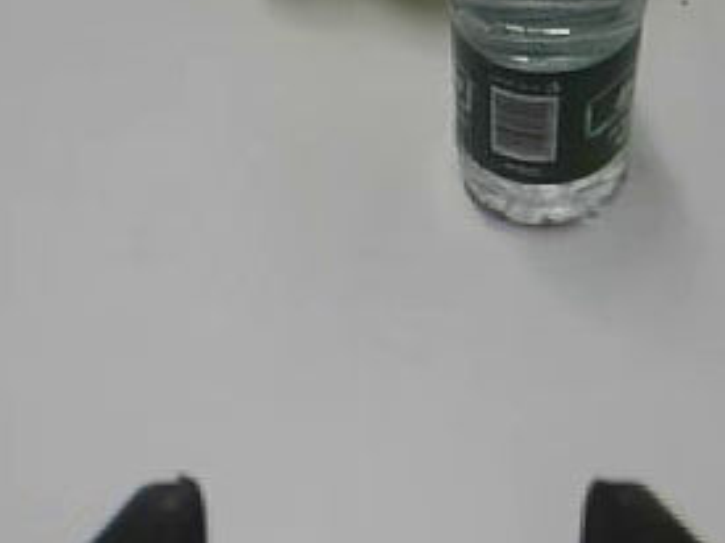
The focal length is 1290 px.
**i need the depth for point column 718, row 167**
44.9 cm

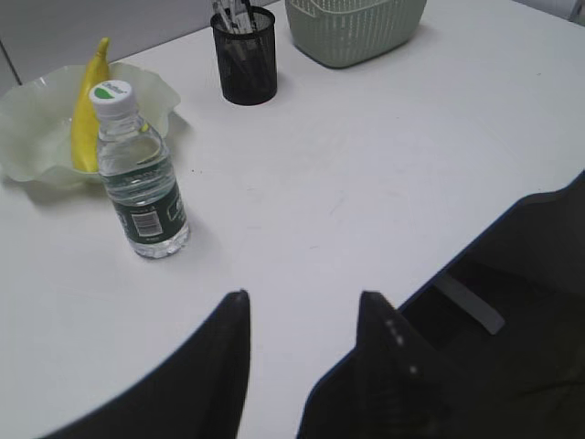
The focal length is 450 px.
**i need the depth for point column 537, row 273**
107.5 cm

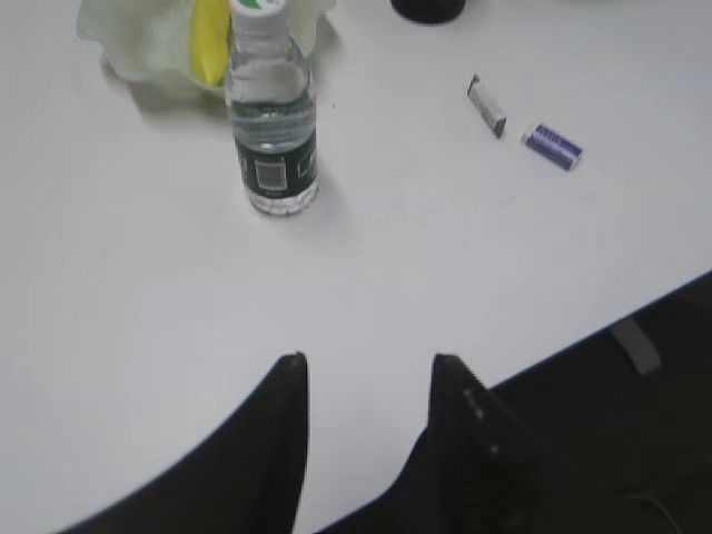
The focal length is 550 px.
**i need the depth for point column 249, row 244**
42.0 cm

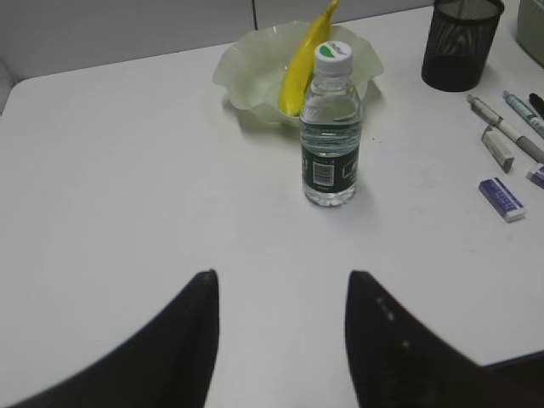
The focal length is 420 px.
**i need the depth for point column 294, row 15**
69.2 cm

